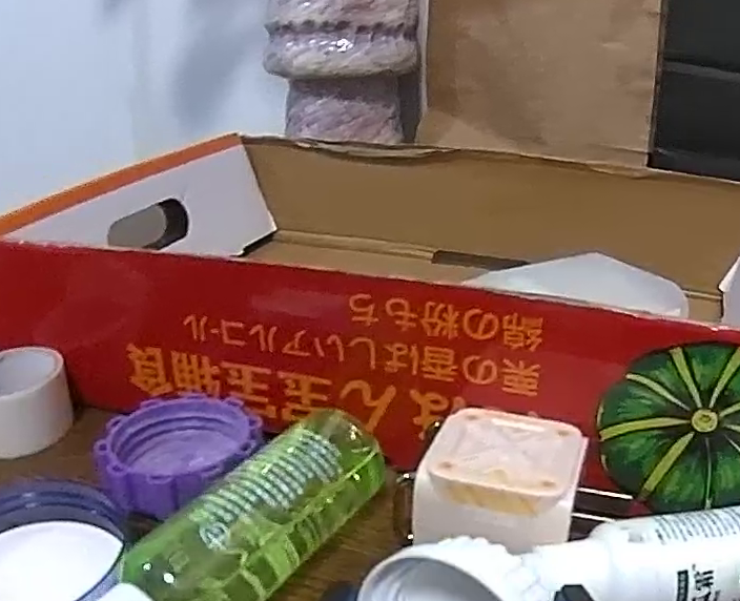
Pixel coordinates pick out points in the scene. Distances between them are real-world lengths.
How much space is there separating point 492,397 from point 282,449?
0.215ft

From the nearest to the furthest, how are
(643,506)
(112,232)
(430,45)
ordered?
(643,506)
(112,232)
(430,45)

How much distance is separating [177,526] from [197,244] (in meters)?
0.274

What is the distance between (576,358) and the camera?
219mm

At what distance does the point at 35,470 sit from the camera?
26.8 cm

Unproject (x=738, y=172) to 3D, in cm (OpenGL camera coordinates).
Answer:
(26.0, 9.9, -51.3)

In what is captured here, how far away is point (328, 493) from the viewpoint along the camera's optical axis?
0.686ft

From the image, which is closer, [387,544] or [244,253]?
[387,544]

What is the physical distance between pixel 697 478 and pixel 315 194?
1.091 feet

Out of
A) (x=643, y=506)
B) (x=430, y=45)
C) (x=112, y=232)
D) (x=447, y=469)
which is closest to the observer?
(x=447, y=469)

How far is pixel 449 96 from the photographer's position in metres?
0.673

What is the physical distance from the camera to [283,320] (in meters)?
0.254

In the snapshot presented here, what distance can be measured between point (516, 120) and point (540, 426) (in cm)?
44.9

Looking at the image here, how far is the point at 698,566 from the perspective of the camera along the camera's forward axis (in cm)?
17.7

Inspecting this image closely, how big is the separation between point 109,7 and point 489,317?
0.853 metres

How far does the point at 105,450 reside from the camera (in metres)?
0.242

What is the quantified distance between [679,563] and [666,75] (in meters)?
0.435

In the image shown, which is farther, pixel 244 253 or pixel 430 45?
pixel 430 45

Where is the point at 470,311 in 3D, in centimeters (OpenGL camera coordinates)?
(2.9, -0.3, -22.6)

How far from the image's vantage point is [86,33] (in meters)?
0.926

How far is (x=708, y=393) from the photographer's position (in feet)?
0.678

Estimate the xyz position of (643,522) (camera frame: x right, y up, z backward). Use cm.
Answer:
(7.1, -5.7, -18.7)

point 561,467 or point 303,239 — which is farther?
point 303,239
